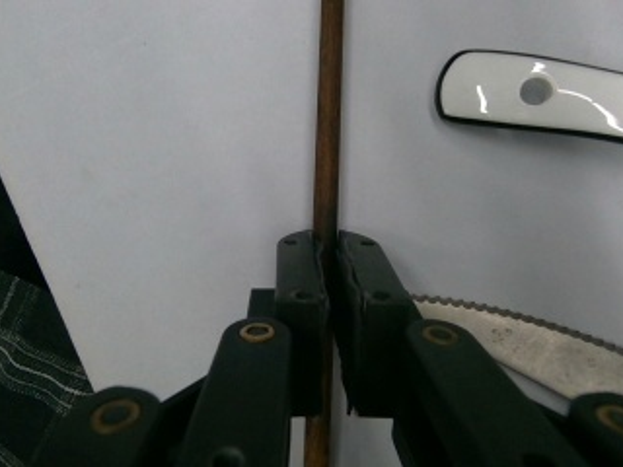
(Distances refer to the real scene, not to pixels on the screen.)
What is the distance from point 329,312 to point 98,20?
0.095 metres

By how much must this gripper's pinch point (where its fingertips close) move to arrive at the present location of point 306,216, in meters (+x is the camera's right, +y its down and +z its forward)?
(-0.002, -0.011, -0.005)

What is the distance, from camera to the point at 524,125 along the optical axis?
0.098 metres

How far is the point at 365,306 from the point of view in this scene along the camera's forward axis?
0.232 ft

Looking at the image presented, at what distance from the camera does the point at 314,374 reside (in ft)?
0.238

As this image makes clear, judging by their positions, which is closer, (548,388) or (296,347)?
(296,347)

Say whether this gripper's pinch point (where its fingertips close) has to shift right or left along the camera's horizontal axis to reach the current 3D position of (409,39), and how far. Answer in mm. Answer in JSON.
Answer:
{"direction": "right", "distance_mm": 23}

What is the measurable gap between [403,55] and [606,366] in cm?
9.3

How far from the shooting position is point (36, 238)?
109 millimetres

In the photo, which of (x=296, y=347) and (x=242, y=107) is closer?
(x=296, y=347)

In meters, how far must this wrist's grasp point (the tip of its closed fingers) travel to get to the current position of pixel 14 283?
0.135

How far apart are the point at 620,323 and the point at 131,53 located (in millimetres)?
142

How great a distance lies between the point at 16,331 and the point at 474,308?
0.574ft

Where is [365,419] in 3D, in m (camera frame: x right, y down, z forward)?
(0.012, 0.043, 0.098)

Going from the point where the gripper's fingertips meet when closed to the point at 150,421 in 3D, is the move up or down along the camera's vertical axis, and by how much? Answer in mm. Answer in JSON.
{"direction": "down", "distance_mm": 17}

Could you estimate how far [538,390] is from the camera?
0.112 meters

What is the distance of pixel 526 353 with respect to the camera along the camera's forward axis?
0.111 m

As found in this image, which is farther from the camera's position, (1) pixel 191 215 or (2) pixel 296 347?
(1) pixel 191 215

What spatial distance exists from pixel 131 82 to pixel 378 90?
6.4cm

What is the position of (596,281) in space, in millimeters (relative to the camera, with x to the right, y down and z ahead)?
(71, 12, 110)

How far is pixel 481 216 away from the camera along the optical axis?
0.358 ft

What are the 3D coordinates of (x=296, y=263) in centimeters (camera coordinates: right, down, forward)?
(-0.3, 0.6, 8.1)

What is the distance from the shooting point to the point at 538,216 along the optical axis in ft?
0.359

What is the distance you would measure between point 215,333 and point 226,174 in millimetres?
42

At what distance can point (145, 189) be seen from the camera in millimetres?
108
